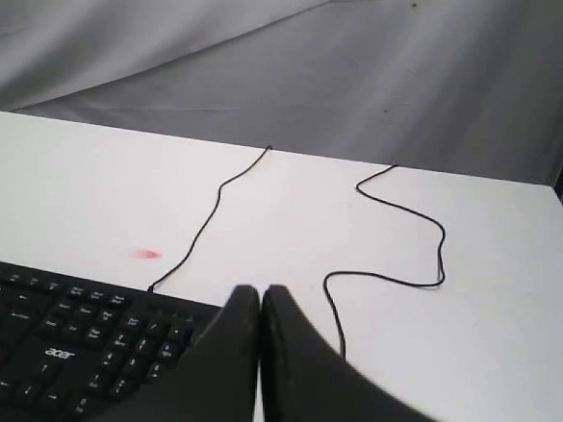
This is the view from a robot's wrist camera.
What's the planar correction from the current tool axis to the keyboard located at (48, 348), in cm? 15.6 to the left, 15.1 down
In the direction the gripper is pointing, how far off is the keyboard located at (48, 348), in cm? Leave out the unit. 20.6
